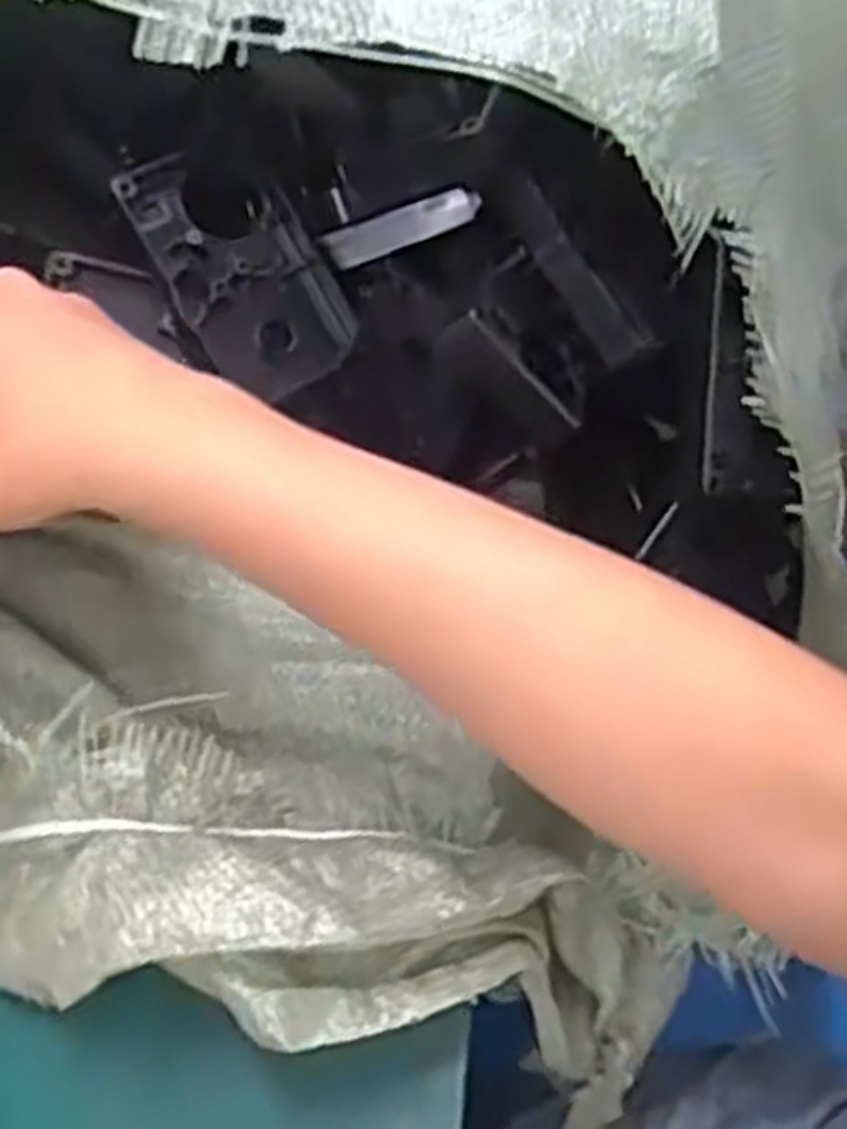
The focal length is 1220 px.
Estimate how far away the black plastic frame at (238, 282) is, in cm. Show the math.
Edge pixels: (168, 155), (290, 397)
Actual span ≈ 11.0 cm
Span in the image = √((290 − 168)² + (397 − 155)²) = 271 px
Depth = focal length × actual span ÷ span in the image = 1220 × 11.0 ÷ 271 = 49.5 cm
